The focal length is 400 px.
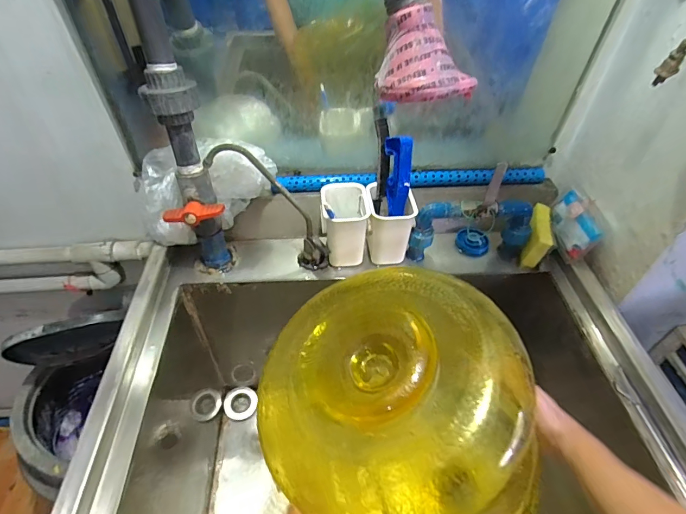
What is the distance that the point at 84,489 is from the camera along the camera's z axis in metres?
0.43

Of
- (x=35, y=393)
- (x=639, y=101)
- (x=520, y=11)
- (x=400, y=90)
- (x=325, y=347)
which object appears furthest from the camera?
(x=520, y=11)

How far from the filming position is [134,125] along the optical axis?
2.156ft

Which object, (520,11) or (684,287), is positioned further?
(520,11)

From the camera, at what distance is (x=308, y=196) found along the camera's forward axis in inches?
27.46

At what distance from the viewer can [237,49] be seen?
1.20 metres

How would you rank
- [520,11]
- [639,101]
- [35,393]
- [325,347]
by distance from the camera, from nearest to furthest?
[325,347] < [639,101] < [35,393] < [520,11]

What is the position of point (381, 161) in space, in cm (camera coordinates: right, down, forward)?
(6.2, -15.4, 64.9)

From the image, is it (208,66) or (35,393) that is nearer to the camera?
(208,66)

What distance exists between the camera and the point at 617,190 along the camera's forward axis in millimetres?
615

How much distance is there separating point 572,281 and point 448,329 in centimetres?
41.4

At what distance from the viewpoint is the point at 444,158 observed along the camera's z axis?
28.31 inches

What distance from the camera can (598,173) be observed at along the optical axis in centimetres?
64.7

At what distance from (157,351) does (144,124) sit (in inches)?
14.63

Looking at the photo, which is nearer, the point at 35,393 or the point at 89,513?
the point at 89,513

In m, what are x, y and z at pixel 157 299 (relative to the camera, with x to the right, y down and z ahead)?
(-0.289, 0.066, 0.627)

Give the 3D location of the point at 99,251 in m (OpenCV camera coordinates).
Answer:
(-0.492, -0.012, 0.815)

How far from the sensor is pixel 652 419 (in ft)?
1.66

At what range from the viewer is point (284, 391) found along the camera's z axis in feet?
1.22

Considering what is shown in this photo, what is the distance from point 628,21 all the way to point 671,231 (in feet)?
0.99

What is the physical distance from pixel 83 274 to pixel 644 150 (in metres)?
1.05

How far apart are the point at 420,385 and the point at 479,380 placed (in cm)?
4.7

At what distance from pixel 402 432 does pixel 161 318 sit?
0.43 metres
